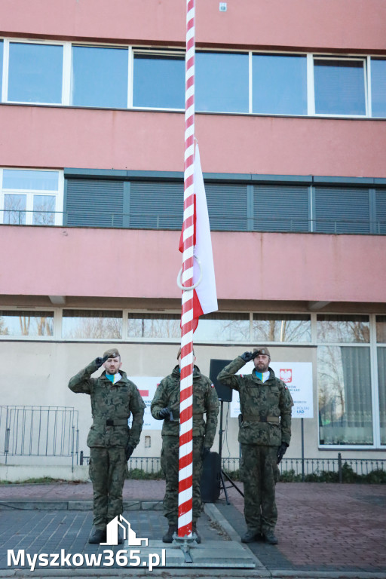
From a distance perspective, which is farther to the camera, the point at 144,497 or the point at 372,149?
the point at 372,149

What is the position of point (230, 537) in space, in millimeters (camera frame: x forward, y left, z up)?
(8336, -454, -3012)

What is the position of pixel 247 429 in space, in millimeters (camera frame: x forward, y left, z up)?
(8289, -661, -1691)

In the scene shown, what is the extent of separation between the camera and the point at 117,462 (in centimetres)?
786

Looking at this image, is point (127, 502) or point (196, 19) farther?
point (196, 19)

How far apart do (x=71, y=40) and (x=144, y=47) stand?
1825mm

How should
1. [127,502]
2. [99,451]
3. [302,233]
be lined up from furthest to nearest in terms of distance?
1. [302,233]
2. [127,502]
3. [99,451]

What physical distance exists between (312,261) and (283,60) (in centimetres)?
548

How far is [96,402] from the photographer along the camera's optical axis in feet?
26.5

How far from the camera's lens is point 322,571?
678cm

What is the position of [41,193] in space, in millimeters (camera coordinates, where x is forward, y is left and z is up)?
(16672, 3676, 2338)

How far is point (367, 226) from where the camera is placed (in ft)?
55.8

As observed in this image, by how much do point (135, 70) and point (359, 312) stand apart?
835 centimetres

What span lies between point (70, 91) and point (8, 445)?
8707 millimetres

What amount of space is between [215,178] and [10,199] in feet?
16.4

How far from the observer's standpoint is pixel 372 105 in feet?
57.4

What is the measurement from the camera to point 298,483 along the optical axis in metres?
15.7

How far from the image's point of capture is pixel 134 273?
16.0 m

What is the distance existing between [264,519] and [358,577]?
68.7 inches

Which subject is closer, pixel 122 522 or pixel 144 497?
pixel 122 522

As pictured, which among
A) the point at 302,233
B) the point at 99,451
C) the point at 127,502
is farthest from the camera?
the point at 302,233

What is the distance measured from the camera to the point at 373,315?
17359mm

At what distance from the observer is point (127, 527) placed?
28.6 ft
